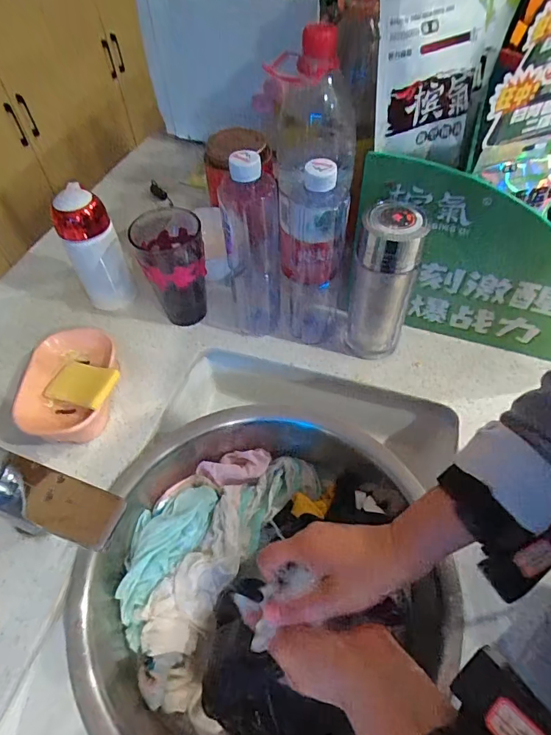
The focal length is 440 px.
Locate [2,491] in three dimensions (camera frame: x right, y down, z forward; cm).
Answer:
(-23.0, 10.4, 37.2)

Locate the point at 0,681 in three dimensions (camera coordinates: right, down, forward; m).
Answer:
(-0.233, 0.266, 0.374)

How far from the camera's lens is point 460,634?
388mm

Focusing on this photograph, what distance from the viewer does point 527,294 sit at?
1.648ft

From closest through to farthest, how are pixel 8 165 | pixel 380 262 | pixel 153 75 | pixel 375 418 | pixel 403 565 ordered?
pixel 403 565
pixel 380 262
pixel 375 418
pixel 153 75
pixel 8 165

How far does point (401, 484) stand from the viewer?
47.4 centimetres

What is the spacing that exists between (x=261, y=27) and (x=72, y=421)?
2.195 feet

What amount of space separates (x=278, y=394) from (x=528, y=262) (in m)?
0.34

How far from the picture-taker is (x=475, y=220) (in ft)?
1.51

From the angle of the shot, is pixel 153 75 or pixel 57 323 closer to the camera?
pixel 57 323

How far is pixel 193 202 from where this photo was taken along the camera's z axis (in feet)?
2.90

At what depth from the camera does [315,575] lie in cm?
33.0

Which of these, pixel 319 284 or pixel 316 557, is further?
pixel 319 284

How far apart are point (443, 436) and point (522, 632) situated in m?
0.22

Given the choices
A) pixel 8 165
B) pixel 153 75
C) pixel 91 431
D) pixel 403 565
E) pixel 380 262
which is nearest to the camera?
pixel 403 565

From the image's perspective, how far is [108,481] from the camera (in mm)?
485

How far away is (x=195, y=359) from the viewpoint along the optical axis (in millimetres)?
589

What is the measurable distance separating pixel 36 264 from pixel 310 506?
0.57 meters

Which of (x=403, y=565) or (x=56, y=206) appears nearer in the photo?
(x=403, y=565)

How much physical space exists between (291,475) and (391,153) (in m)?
0.37

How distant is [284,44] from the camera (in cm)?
71.1

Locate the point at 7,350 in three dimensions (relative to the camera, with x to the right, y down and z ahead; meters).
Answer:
(-0.365, -0.023, 0.601)

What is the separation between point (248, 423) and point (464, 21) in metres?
0.46
